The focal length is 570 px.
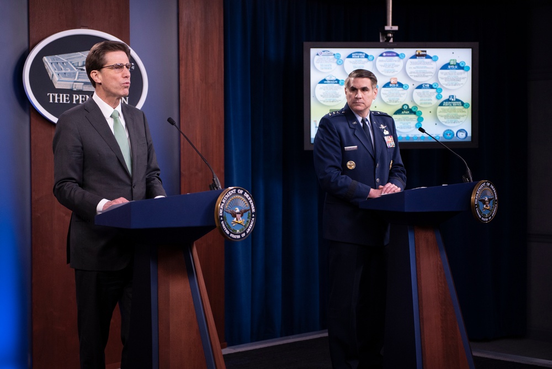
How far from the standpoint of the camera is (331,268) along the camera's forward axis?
3.04m

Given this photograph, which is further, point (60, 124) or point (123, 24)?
point (123, 24)

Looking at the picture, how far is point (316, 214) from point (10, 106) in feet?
7.19

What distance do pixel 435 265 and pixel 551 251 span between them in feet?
8.03

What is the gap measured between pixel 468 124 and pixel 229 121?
1.67 metres

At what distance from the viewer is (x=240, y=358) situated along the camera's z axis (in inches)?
142

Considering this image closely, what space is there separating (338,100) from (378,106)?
289 millimetres

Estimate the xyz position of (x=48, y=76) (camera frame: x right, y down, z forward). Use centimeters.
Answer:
(-123, -59, 310)

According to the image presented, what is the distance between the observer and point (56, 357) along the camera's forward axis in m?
3.17

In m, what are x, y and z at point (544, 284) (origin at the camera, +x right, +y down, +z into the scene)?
(2.11, 0.78, 4.48)

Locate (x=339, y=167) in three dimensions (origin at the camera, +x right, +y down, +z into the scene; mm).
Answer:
(334, -91, 2986)

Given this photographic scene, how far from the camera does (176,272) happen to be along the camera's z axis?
6.38 feet

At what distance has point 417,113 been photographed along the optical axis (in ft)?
13.0

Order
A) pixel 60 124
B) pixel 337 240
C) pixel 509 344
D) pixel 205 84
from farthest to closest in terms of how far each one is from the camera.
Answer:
pixel 509 344, pixel 205 84, pixel 337 240, pixel 60 124

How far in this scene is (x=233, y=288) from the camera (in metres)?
3.96

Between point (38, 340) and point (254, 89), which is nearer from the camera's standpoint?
point (38, 340)

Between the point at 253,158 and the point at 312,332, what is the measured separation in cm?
136

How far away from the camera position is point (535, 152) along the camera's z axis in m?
4.51

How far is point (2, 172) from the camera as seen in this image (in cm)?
304

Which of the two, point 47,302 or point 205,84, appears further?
point 205,84

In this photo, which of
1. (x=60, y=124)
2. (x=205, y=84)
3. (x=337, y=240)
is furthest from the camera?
(x=205, y=84)

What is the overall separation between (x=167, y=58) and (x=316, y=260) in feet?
5.88

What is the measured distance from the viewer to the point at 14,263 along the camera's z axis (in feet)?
10.1
